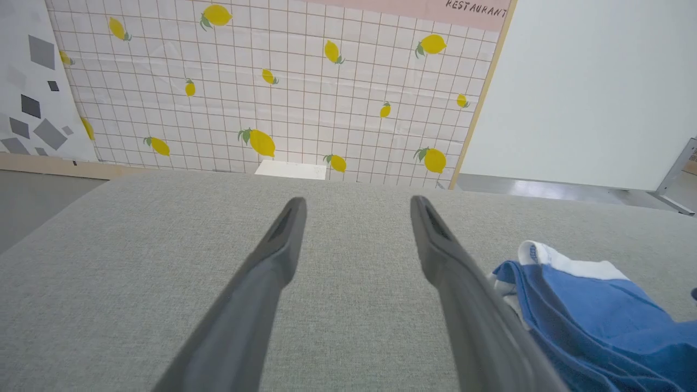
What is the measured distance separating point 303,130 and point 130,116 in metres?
0.553

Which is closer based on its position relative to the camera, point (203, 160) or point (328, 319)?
point (328, 319)

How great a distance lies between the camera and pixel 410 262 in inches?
10.56

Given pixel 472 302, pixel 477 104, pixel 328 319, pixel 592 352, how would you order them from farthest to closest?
pixel 477 104
pixel 328 319
pixel 592 352
pixel 472 302

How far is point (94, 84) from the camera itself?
2.560 ft

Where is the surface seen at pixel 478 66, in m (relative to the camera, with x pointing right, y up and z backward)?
(0.396, 0.357, -0.786)

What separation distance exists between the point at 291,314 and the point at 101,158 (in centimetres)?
110.2

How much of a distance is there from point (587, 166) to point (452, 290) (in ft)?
4.977

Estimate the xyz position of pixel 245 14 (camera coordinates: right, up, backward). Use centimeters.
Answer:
(-27.1, 46.1, -70.7)

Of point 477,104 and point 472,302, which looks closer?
point 472,302

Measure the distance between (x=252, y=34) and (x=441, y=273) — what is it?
0.839 meters

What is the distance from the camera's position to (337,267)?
25.6 cm

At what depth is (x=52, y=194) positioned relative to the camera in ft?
2.809

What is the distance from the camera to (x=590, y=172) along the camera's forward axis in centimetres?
117.1

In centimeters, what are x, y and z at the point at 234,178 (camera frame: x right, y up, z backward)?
(-16.4, 1.1, -39.3)

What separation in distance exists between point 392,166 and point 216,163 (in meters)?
0.619

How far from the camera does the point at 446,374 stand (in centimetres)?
18.0

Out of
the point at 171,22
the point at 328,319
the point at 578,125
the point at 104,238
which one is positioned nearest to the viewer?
the point at 328,319

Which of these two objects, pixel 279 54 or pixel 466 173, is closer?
pixel 279 54

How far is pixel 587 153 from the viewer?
112.3 centimetres

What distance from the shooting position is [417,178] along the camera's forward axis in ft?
3.174

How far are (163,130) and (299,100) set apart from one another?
466mm

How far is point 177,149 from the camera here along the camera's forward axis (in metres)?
0.904
